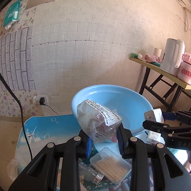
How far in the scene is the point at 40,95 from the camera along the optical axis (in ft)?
2.51

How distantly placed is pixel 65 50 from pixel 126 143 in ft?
2.39

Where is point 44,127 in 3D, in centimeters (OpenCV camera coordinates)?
(-18.3, 11.2, 27.1)

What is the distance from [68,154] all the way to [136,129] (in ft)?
0.54

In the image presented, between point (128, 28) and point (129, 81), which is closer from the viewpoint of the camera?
point (128, 28)

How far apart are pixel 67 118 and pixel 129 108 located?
0.24 metres

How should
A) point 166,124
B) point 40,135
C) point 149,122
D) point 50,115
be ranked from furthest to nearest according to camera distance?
point 50,115 → point 40,135 → point 149,122 → point 166,124

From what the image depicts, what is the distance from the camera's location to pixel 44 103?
81.5cm

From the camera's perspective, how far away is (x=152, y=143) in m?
0.22

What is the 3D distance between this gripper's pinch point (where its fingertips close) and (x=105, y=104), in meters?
0.25

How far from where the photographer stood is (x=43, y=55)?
595 millimetres

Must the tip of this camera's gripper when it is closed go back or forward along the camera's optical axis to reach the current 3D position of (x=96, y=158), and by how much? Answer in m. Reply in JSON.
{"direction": "forward", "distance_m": 0.041}

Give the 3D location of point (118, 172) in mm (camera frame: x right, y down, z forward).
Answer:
(46, 167, 138)

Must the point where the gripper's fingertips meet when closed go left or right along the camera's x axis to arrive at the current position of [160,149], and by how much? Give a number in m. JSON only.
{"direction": "right", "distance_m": 0.040}

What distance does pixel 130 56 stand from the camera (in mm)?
735

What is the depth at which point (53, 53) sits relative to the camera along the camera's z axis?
0.61 meters

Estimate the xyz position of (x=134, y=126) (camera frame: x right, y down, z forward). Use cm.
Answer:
(13.1, 10.5, 27.1)

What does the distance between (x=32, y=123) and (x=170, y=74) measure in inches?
26.95

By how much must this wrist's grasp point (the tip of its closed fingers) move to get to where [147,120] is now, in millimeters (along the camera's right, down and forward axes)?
(80, 7, 11)

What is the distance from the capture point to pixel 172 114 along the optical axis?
0.477ft

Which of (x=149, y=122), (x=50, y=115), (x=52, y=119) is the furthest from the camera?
(x=50, y=115)

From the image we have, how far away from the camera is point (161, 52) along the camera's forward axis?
29.18 inches

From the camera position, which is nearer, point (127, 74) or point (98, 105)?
point (98, 105)

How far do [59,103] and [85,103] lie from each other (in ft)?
2.72

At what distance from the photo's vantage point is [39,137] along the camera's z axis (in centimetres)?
23.1

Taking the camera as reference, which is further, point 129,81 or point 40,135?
point 129,81

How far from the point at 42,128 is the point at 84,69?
583 millimetres
